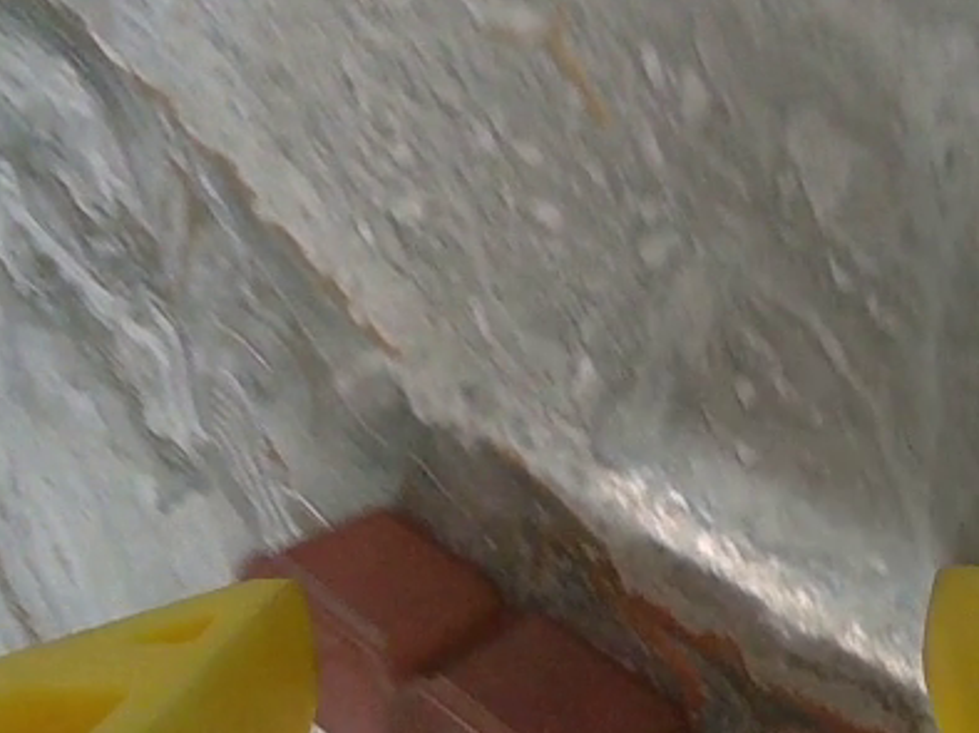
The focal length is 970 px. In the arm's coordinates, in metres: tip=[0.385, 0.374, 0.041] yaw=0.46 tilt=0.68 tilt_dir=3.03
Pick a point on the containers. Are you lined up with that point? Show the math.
Containers: pixel (433, 612)
Going straight down, the gripper lands at: (718, 549)
Error right in the picture ≈ -0.032 m
Error up in the picture ≈ -0.010 m
Picture right, in the arm's axes = (cos(yaw), sin(yaw)) = (cos(0.46), sin(0.46)) = (0.896, 0.444)
Picture up, in the arm's axes = (-sin(yaw), cos(yaw)) = (-0.444, 0.896)
Move = error right × picture right + error up × picture up = -0.032 × (0.896, 0.444) + (-0.010) × (-0.444, 0.896) = (-0.024, -0.023) m
Target = tip + move = (0.385, 0.374) + (-0.024, -0.023) = (0.361, 0.351) m
Length of the move = √((-0.024)² + (-0.023)²) = 0.033 m
Lined up (within 0.02 m)? 0.033 ≥ 0.02, so no
